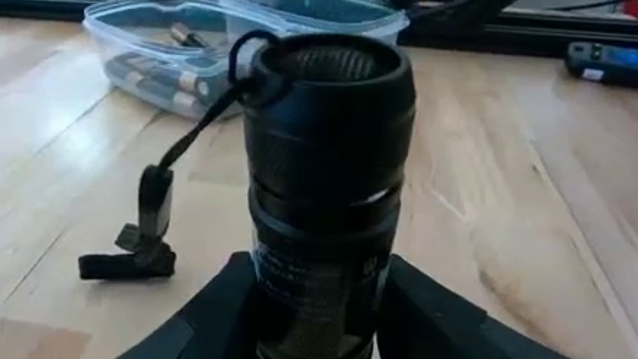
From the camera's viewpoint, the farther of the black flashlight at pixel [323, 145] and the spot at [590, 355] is the spot at [590, 355].
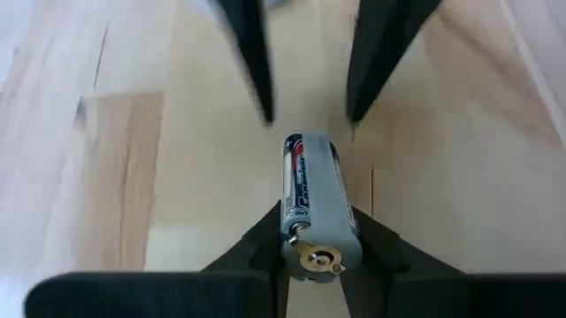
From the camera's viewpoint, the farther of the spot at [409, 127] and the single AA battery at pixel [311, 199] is the spot at [409, 127].
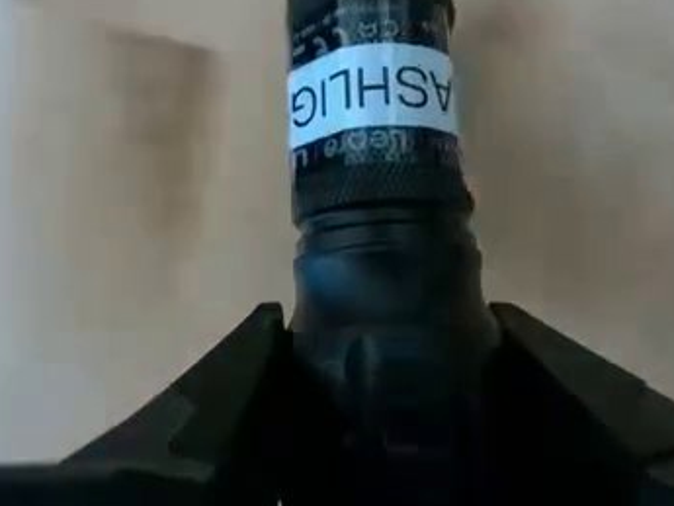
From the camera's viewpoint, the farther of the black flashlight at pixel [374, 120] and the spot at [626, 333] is the spot at [626, 333].
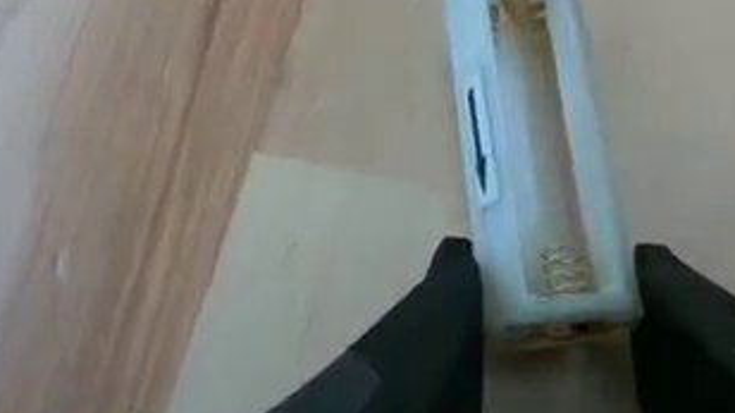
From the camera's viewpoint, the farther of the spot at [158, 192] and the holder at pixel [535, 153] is the spot at [158, 192].
